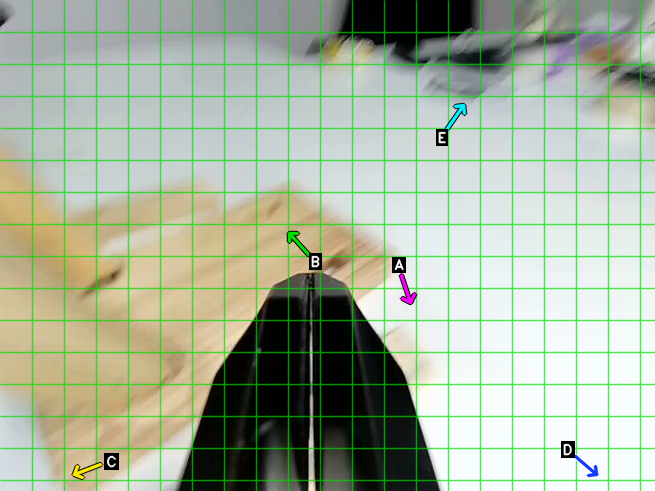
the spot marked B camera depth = 9.9 inches
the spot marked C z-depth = 5.0 inches
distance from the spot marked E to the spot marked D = 21.9 inches
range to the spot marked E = 22.4 inches
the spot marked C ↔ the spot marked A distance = 8.4 inches
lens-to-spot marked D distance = 6.3 inches
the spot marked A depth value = 9.3 inches
